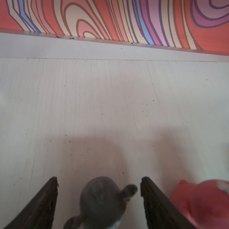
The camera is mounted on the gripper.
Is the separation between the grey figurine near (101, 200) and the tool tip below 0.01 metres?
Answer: No
